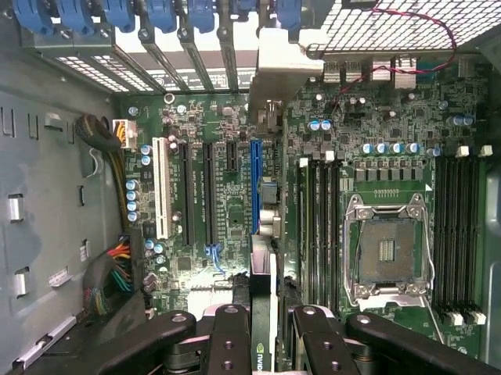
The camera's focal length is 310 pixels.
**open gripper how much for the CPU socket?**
79 mm, roughly.

